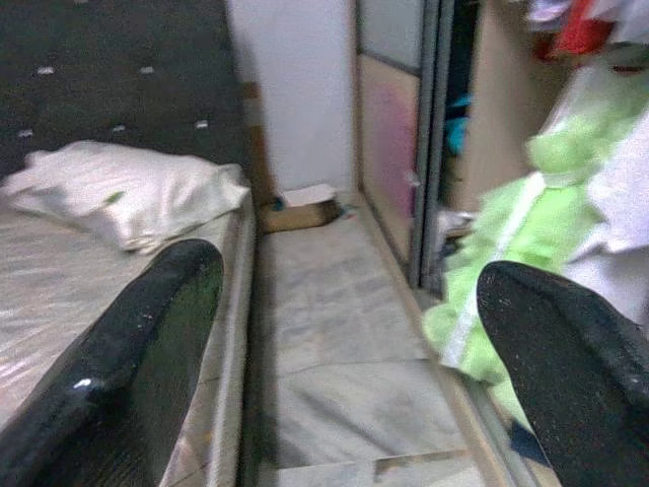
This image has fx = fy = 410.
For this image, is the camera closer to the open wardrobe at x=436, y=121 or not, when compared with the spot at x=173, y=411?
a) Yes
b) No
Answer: b
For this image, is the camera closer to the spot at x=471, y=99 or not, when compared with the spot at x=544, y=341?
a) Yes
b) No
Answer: b
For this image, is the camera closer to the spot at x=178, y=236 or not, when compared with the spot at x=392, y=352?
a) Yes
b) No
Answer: a
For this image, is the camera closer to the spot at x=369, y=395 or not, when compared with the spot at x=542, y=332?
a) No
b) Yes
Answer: a
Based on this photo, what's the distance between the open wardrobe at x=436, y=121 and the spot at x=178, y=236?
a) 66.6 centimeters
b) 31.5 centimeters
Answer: a
